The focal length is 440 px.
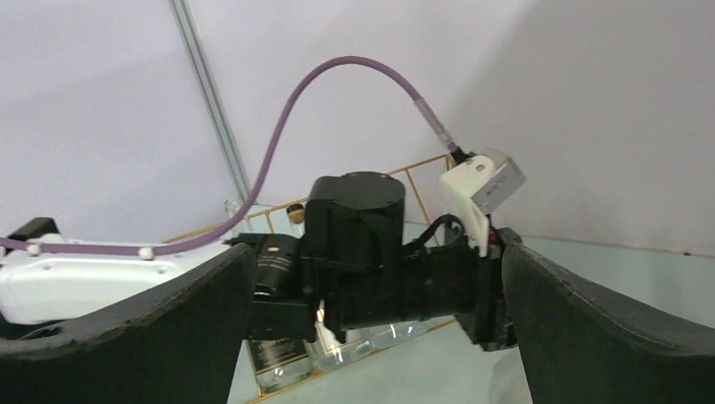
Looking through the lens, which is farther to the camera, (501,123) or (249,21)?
(249,21)

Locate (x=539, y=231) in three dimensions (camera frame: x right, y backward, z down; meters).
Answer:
(0.377, -0.886, 0.062)

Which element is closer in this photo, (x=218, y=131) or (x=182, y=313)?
(x=182, y=313)

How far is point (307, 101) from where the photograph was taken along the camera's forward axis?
1.018m

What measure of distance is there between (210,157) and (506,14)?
81.6 cm

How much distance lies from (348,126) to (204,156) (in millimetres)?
423

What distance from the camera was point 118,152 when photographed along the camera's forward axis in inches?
38.50

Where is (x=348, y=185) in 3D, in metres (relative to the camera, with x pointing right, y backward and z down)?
(-0.006, -0.304, -0.012)

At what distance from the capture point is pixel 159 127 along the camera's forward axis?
105.4cm

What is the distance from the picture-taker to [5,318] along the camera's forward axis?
341 millimetres

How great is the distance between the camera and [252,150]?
119.4 cm

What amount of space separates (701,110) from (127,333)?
0.824m

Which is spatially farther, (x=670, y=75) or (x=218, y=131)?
(x=218, y=131)

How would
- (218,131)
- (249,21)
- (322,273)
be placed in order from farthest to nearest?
(218,131), (249,21), (322,273)

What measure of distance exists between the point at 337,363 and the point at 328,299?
32.8 cm

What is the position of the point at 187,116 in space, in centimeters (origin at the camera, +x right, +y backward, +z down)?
(-42.6, -111.3, -21.5)

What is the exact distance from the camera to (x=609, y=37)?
26.06 inches

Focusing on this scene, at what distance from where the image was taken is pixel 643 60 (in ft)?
2.146

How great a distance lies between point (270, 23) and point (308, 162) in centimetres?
33.5

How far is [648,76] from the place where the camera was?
66.1 cm

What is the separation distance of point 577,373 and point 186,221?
3.793 feet

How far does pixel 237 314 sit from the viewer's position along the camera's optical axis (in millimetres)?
133

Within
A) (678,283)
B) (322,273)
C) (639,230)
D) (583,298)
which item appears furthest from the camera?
(639,230)
